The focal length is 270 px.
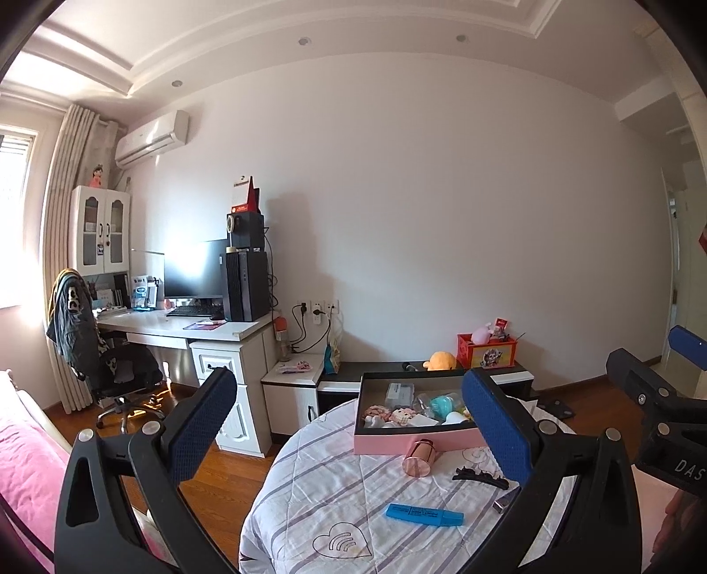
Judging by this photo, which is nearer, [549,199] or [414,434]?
[414,434]

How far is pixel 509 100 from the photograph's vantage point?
1372 millimetres

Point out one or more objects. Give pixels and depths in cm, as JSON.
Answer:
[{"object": "table", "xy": [309, 508], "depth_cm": 28.1}, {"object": "copper tin", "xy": [419, 457], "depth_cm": 34.0}]

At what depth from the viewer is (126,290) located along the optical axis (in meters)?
1.780

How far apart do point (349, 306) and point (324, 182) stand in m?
0.776

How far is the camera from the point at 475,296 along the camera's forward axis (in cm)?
154.4

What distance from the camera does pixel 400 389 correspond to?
581 mm

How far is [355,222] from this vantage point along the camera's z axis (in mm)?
1580

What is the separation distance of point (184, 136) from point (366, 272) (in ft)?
5.926

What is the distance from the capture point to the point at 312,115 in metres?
1.547

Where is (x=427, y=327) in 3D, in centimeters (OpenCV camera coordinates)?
(48.4, 22.6, 159.0)

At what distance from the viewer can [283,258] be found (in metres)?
1.642

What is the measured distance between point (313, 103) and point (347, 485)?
6.552ft

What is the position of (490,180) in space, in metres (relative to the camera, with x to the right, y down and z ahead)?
(0.917, -0.706, 1.469)

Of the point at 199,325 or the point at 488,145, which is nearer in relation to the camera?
the point at 199,325

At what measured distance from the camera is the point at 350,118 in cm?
152.4

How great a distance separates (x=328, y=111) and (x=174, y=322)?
1.655 metres

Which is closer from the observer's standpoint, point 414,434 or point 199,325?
point 414,434
